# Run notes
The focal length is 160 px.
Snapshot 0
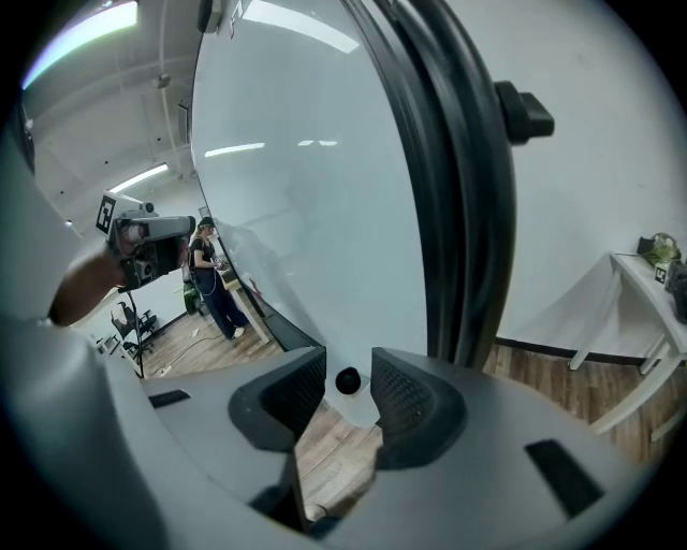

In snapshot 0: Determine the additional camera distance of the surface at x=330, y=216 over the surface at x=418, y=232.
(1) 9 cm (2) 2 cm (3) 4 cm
3
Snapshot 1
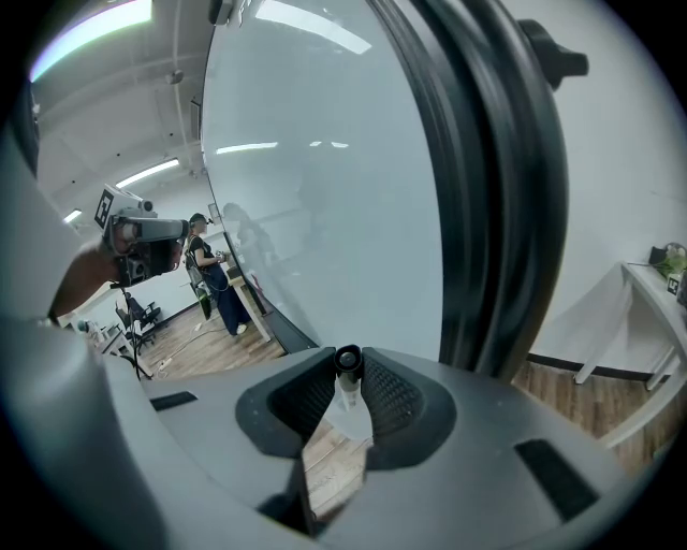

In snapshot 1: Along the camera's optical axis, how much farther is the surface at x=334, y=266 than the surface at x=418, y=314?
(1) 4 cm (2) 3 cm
1
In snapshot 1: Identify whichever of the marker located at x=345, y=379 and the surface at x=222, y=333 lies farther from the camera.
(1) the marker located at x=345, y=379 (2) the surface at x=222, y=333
2
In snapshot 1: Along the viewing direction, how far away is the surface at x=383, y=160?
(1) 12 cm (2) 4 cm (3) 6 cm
3
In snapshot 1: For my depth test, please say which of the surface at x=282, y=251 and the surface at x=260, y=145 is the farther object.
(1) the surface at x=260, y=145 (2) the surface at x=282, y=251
2
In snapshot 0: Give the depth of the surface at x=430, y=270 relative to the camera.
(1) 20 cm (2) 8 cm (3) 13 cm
2
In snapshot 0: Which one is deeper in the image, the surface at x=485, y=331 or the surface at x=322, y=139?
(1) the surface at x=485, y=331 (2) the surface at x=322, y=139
2
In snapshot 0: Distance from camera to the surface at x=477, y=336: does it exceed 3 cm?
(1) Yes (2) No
1
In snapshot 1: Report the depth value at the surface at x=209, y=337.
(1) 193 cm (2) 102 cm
1
